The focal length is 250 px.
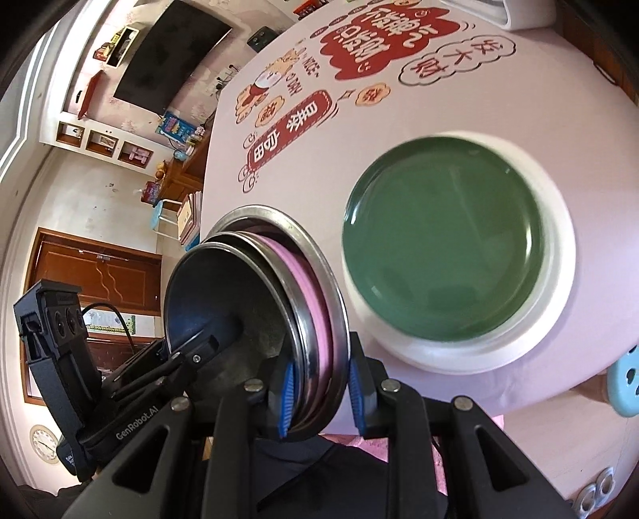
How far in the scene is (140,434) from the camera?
0.048 m

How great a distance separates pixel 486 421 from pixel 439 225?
163mm

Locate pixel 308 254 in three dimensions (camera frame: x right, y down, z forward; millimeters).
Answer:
(-5, -9, 111)

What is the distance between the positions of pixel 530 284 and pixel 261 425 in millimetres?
191

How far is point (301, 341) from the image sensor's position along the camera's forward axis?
0.095 metres

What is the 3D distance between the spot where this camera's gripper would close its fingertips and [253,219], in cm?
7.7

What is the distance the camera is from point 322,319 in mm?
103

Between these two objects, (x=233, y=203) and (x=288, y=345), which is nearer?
(x=288, y=345)

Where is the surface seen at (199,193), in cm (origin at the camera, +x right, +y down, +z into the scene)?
(-66.8, -45.2, 118.2)

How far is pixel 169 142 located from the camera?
1.963 meters

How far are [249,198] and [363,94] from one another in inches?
10.39

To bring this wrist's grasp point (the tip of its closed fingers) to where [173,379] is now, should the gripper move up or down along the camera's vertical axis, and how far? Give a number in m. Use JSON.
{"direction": "down", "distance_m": 0.020}

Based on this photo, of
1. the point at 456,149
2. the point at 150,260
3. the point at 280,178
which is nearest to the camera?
the point at 456,149

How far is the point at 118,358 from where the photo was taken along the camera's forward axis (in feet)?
8.264

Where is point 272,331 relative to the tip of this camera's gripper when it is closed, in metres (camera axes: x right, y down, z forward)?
(-0.031, -0.002, 0.017)

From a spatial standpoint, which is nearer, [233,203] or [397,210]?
[397,210]

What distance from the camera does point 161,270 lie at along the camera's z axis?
2.992m

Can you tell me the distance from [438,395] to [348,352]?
14.6 centimetres

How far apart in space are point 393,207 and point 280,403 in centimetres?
18.3

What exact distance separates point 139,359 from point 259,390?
154 mm

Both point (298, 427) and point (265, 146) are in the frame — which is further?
point (265, 146)

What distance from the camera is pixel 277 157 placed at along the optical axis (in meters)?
0.386

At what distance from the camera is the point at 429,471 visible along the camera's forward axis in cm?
3.9

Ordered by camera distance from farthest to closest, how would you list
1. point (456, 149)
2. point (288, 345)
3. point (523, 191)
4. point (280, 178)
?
point (280, 178) → point (456, 149) → point (523, 191) → point (288, 345)

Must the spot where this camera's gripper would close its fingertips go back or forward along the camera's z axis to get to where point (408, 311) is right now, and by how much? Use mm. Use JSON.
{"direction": "forward", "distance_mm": 56}

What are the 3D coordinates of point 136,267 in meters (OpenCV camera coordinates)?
(-2.636, -0.108, 2.781)

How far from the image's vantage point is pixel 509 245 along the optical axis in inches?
5.78
